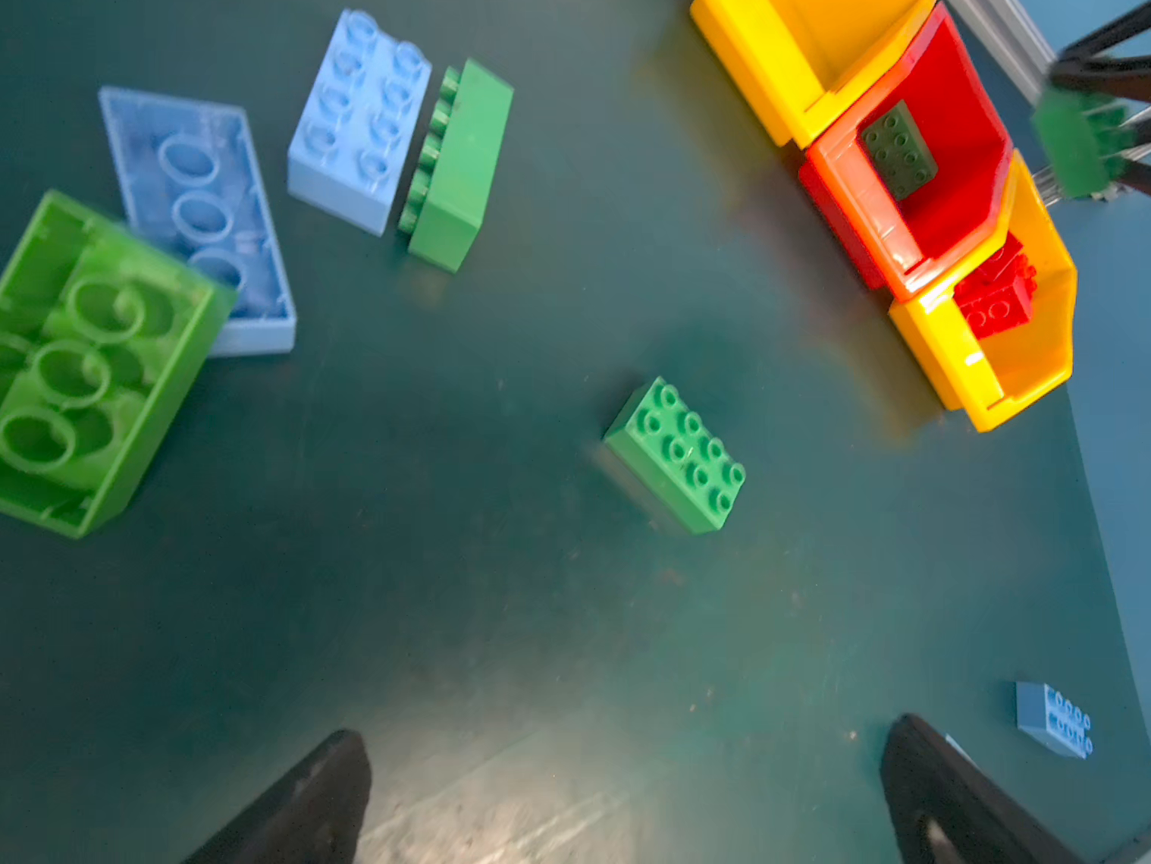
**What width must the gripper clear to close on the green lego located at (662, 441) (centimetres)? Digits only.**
3.6

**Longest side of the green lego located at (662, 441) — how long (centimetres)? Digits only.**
6.6

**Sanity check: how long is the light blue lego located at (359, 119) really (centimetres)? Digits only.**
6.6

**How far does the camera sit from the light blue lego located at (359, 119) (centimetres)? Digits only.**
17.5

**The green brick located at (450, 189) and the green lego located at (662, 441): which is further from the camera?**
green lego

